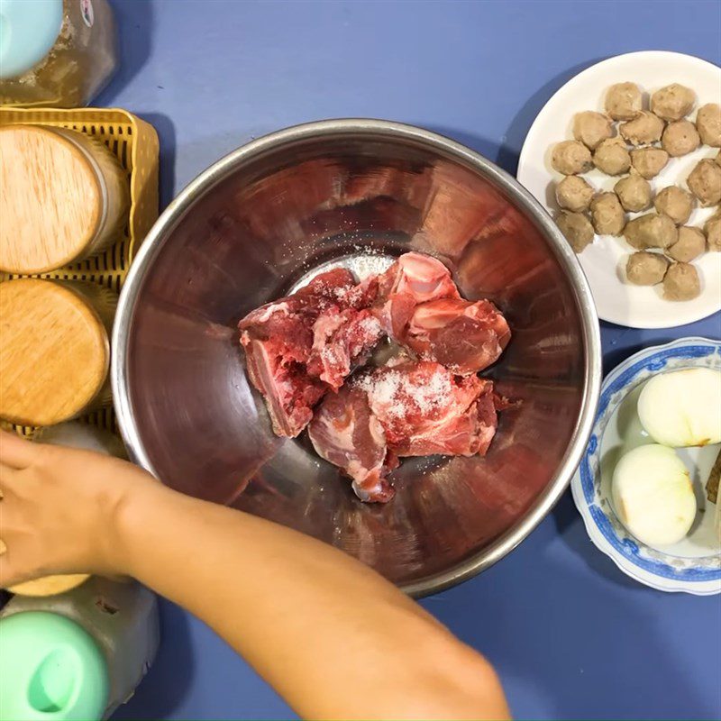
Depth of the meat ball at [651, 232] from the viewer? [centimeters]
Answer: 71.5 centimeters
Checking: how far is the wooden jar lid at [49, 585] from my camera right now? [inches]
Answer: 26.2 inches
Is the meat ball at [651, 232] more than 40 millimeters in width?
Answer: no
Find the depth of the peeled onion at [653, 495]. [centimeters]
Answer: 69.6 centimeters
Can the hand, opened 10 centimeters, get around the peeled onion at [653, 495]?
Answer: yes
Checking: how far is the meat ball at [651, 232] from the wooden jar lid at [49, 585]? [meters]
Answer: 0.454 meters
